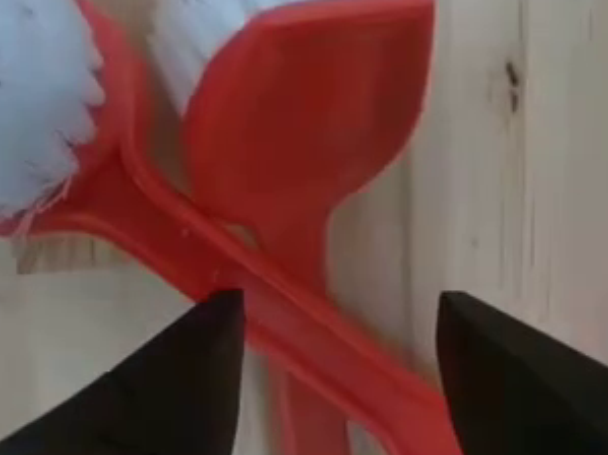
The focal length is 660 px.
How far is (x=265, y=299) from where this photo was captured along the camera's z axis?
4.76 inches

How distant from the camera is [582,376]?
0.076 m

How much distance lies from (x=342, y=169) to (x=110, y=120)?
0.135ft

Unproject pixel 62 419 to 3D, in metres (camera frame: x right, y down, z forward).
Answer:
(-0.024, 0.019, 0.064)

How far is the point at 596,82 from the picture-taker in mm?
135

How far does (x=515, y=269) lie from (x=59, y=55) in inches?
3.97

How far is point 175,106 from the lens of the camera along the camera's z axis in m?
0.113

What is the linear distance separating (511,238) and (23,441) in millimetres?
109

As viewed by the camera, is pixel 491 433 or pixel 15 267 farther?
pixel 15 267

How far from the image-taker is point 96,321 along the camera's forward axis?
12.3 centimetres

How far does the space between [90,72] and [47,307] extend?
0.149ft

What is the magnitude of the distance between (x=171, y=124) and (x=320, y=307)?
4.3 cm

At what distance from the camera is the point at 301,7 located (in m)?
0.105

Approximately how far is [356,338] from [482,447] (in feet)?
0.142

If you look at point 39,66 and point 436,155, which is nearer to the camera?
point 39,66

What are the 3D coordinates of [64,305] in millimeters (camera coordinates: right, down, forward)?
(-44, 14, 121)

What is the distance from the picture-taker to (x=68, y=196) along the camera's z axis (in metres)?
0.108

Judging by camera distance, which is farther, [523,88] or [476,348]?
[523,88]

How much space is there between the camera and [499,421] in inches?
3.31

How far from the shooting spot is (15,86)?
9.7 centimetres

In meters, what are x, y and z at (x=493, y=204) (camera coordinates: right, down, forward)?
(0.039, -0.005, 0.138)
